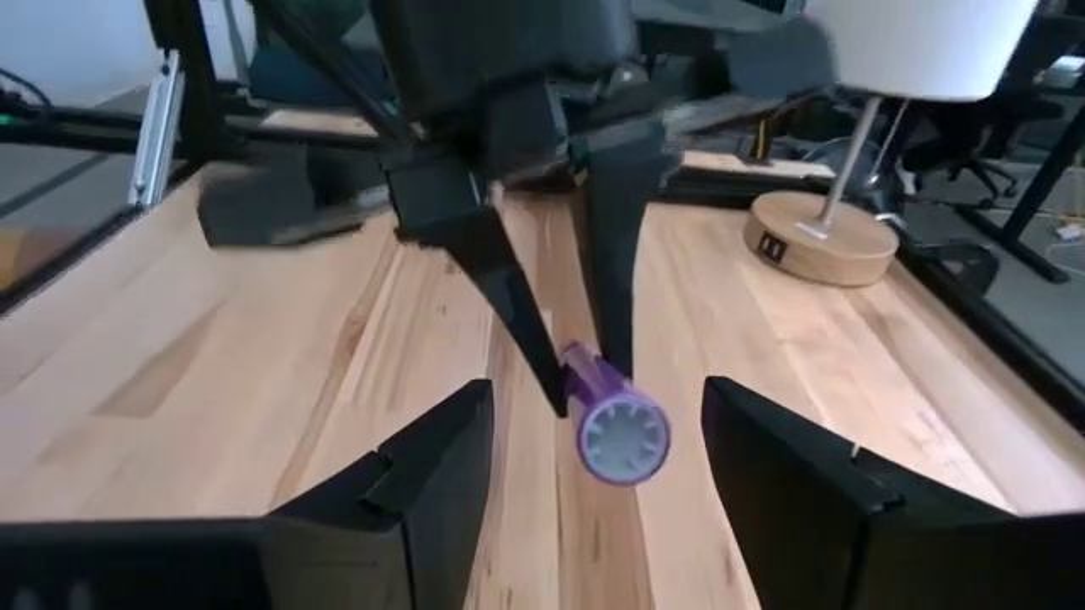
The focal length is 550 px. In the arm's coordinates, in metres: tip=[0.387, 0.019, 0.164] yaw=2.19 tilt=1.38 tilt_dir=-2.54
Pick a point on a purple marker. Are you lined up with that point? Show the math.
Purple marker: at (623, 429)
Spot straight below the gripper: (607, 398)
Error right in the picture: about 0.003 m
Error up in the picture: about -0.007 m
Picture right, in the arm's axes = (cos(yaw), sin(yaw)) = (cos(2.19), sin(2.19)) = (-0.580, 0.814)
Picture up, in the arm's axes = (-sin(yaw), cos(yaw)) = (-0.814, -0.580)
Move = error right * picture right + error up * picture up = 0.003 * (-0.580, 0.814) + (-0.007) * (-0.814, -0.580) = (0.004, 0.007) m
Target = tip + move = (0.387, 0.019) + (0.004, 0.007) = (0.391, 0.026) m
Length of the move = sqrt(0.004^2 + 0.007^2) = 0.008 m
Lined up (within 0.02 m)? 0.008 < 0.02, so yes
